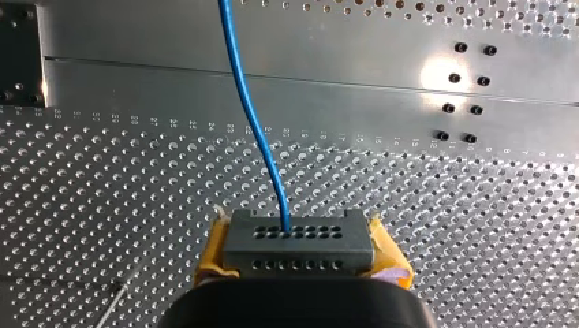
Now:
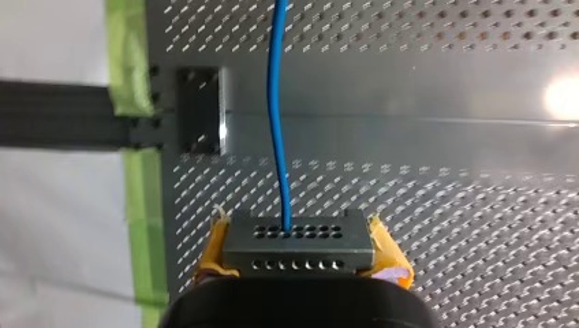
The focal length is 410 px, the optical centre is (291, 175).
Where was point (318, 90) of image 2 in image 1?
[155, 38]
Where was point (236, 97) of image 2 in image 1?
[59, 40]
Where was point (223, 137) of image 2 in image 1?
[45, 87]
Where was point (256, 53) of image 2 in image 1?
out of view
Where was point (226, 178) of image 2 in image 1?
[53, 133]
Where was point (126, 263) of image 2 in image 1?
out of view
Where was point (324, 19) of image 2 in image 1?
out of view
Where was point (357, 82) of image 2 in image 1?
[196, 32]
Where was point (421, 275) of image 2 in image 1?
hidden
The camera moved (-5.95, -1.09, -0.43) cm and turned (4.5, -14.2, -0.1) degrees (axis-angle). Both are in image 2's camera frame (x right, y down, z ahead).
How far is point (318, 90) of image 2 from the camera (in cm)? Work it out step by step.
Same point in image 1: (155, 38)
Lens distortion: small
Corrected for the turn = (155, 38) rotated by (-4.5, 14.2, 0.1) degrees = (263, 79)
Disparity in x = 263 - 318 = -55 px
Pixels from centre = 263 - 291 = -28 px
Depth = (focal length * move right - pixels from centre * move ahead) / disparity = (410 * (-5.95) - (-28) * (-0.43)) / (-55) = (-2439.5 - 12.04) / (-55) = -2451.54 / (-55) = 44.6 cm
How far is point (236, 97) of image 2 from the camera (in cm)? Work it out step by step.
Same point in image 1: (59, 40)
Lens distortion: small
Corrected for the turn = (59, 40) rotated by (-4.5, 14.2, 0.1) degrees = (182, 86)
Disparity in x = 182 - 236 = -54 px
Pixels from centre = 182 - 291 = -109 px
Depth = (focal length * move right - pixels from centre * move ahead) / disparity = (410 * (-5.95) - (-109) * (-0.43)) / (-54) = (-2439.5 - 46.87) / (-54) = -2486.37 / (-54) = 46.0 cm
